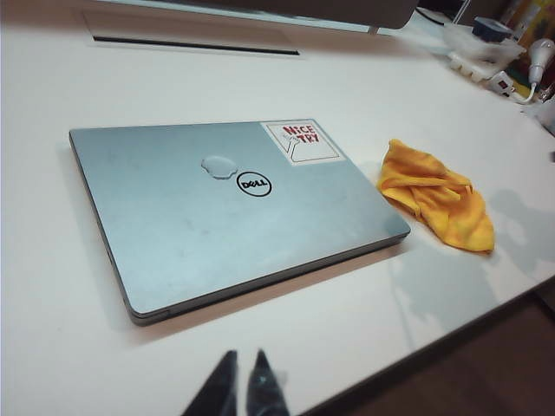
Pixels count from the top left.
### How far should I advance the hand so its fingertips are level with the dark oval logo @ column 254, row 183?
Approx. 33.2 centimeters.

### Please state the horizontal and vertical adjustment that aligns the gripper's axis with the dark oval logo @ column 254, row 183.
Left: 2.8 centimeters / down: 10.8 centimeters.

